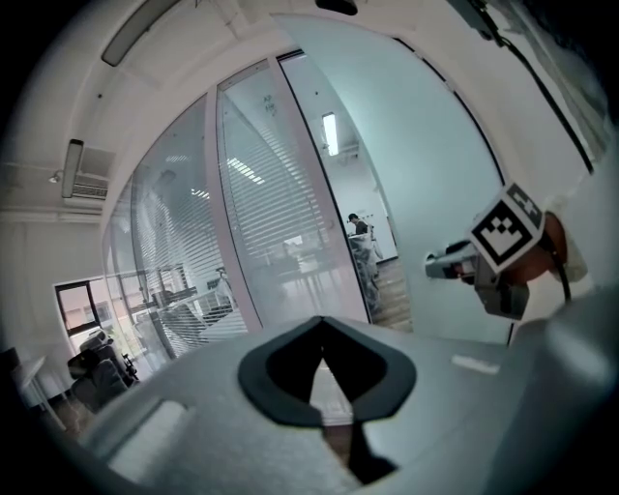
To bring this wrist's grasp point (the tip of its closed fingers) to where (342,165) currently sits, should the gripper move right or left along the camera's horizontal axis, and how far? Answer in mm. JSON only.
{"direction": "right", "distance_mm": 777}

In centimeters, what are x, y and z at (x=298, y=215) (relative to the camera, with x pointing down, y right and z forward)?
(-10.0, -5.3, 47.5)

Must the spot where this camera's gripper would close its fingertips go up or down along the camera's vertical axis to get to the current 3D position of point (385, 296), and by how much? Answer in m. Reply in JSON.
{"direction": "down", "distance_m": 0.689}

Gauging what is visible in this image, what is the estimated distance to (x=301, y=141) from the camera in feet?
1.510

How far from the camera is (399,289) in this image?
1974 mm

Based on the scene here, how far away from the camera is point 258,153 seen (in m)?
0.490

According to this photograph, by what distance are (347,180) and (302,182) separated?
369.2cm

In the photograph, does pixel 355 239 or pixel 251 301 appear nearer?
pixel 251 301

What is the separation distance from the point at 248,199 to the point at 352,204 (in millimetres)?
3534

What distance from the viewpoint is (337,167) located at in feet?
12.180

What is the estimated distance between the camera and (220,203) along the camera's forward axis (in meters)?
0.510

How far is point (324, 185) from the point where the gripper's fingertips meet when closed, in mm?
426

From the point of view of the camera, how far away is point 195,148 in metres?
0.539

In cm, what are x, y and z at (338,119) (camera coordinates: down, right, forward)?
(-243.2, 47.3, 227.6)

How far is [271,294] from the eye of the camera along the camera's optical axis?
0.504m

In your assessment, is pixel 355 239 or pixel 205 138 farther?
pixel 355 239

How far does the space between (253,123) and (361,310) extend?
85.3 centimetres

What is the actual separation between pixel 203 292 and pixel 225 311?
0.480ft

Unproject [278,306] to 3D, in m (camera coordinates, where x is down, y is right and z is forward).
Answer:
(0.227, -0.133, 0.502)

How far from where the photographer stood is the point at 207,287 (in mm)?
554

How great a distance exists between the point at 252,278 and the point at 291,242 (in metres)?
0.206

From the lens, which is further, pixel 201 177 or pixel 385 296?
pixel 385 296

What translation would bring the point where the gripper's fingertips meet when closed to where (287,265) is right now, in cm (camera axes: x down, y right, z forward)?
(1.6, -9.9, 37.9)

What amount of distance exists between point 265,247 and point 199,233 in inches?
13.41

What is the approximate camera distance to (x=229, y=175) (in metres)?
0.512
